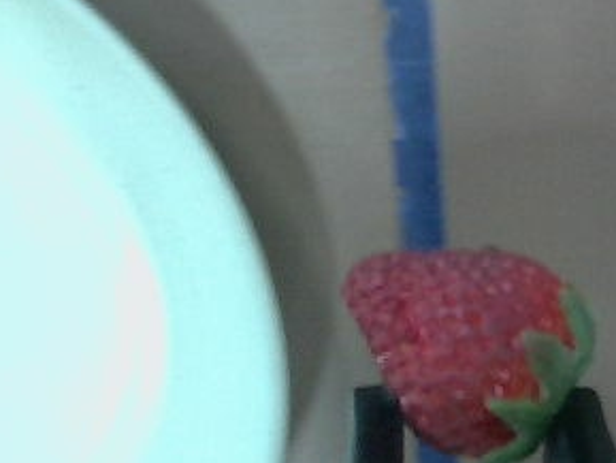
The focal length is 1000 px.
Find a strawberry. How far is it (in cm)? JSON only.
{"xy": [480, 338], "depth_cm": 15.7}
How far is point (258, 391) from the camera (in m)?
0.202
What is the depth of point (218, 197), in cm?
19.0
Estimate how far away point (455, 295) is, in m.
0.164
